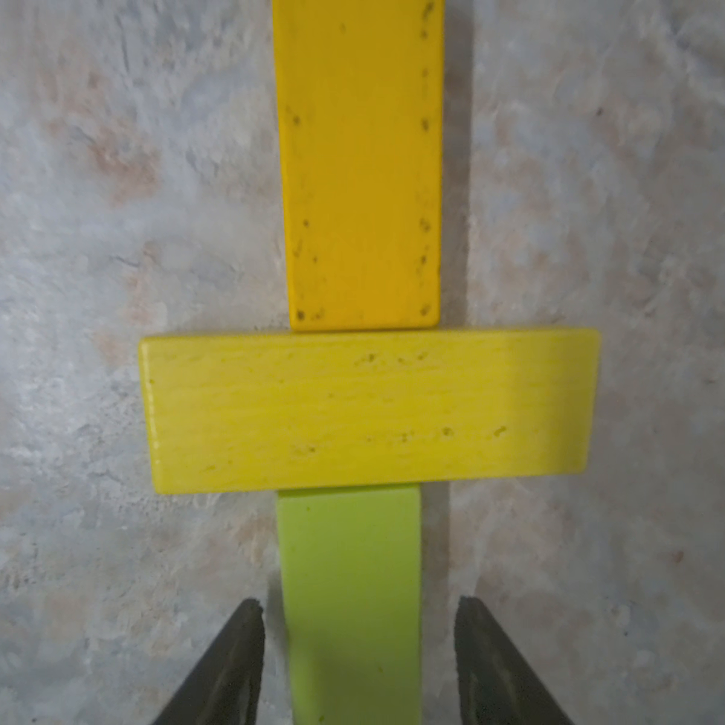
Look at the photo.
Along the viewing direction, how far away is the lime green block at (349, 532)?
0.082 meters

Tell me the distance from the viewpoint to the lemon-yellow block at (349, 409).
0.083 meters

The length of the lemon-yellow block at (349, 409) is what?
0.092 meters

